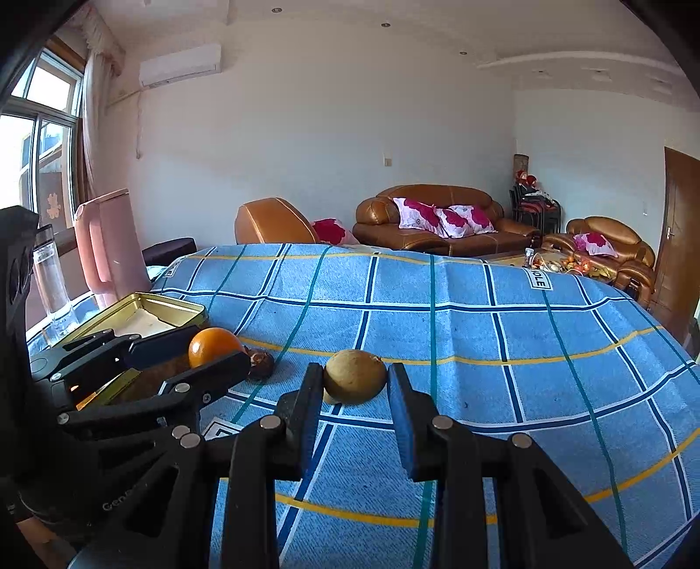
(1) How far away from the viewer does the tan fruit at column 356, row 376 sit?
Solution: 11.2 cm
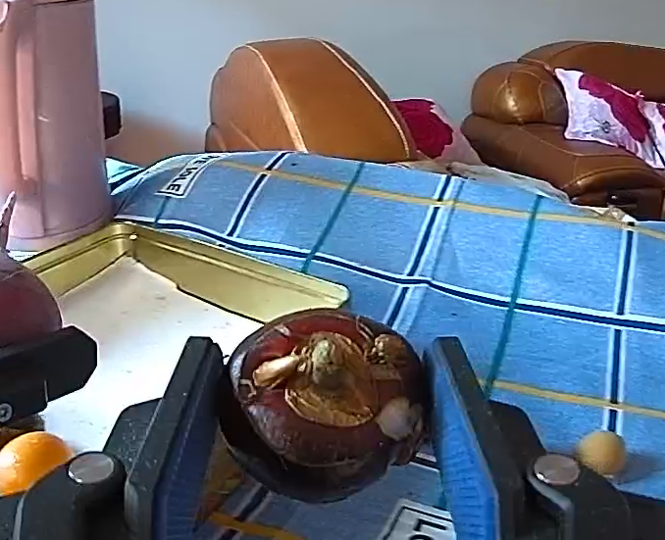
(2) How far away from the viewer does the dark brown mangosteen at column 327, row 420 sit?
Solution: 10.5 cm
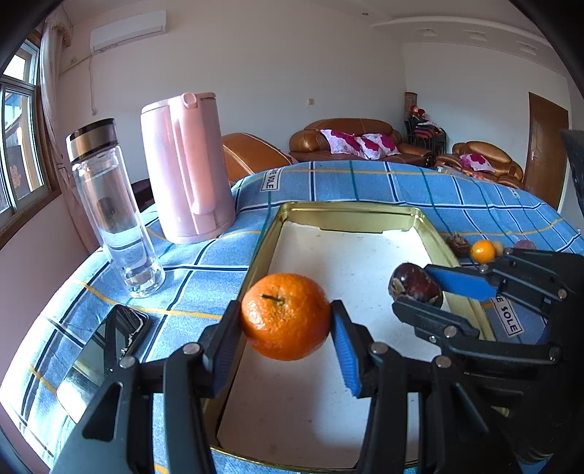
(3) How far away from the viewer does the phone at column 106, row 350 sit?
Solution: 15.9 cm
